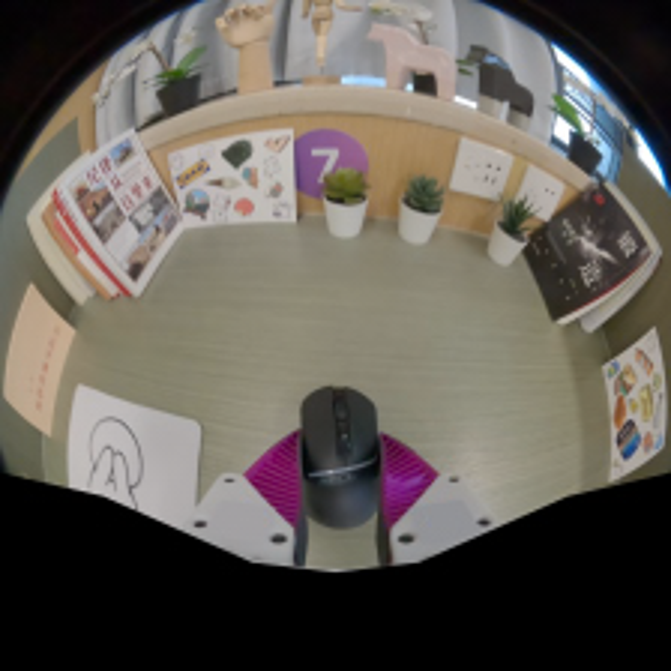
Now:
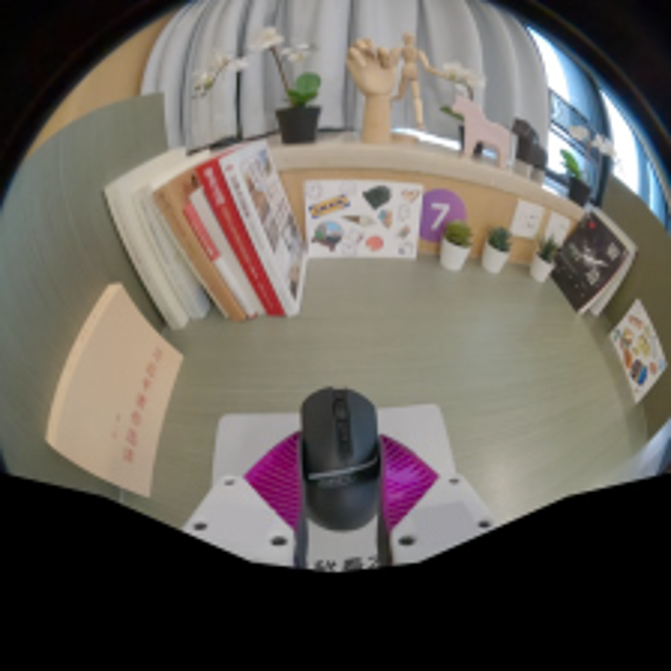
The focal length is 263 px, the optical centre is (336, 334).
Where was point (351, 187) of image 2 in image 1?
[210, 149]
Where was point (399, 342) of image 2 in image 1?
[202, 336]
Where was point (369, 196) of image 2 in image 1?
[229, 154]
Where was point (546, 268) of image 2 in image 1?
[514, 246]
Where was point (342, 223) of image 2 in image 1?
[207, 189]
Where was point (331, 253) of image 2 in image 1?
[202, 221]
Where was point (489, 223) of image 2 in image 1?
[410, 171]
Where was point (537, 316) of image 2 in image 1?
[464, 318]
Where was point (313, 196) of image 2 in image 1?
[176, 167]
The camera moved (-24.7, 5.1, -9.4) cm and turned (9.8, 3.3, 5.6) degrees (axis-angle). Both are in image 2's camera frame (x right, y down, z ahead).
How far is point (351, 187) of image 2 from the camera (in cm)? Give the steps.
In image 1: (210, 149)
Lens distortion: too large to triangulate
Depth by eye ≈ 39.2 cm
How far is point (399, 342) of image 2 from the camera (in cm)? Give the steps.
In image 1: (202, 336)
Lens distortion: too large to triangulate
Depth by eye ≈ 34.6 cm
